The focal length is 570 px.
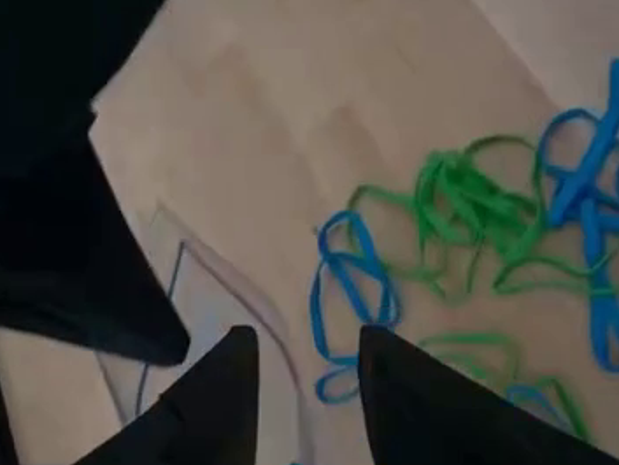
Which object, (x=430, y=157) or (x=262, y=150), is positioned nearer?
(x=430, y=157)

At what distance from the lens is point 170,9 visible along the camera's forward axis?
0.442m

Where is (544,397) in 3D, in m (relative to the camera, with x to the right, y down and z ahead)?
(0.112, 0.079, 0.277)

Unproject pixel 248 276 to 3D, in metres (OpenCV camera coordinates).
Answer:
(-0.041, 0.029, 0.368)

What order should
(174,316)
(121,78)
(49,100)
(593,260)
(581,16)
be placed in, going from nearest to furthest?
(49,100)
(174,316)
(593,260)
(581,16)
(121,78)

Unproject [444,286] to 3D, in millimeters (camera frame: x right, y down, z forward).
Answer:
(71, 29, 308)

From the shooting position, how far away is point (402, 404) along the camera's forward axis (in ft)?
0.271

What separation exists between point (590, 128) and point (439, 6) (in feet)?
0.367

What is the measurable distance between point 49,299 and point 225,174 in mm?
255

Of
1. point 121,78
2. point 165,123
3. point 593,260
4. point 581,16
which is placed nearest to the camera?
point 593,260

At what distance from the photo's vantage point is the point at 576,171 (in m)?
0.278

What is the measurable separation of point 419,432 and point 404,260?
9.73 inches

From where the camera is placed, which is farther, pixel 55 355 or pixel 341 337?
pixel 55 355

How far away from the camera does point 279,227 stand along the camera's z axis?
36.3 centimetres

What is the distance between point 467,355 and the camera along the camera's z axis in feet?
0.975

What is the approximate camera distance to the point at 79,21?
0.076m

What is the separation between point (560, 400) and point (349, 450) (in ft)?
0.372

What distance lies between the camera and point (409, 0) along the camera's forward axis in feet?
1.134

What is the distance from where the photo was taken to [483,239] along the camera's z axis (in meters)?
0.301

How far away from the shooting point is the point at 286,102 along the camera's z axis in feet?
1.233

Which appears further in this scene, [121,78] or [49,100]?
[121,78]

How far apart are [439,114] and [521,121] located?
0.144ft
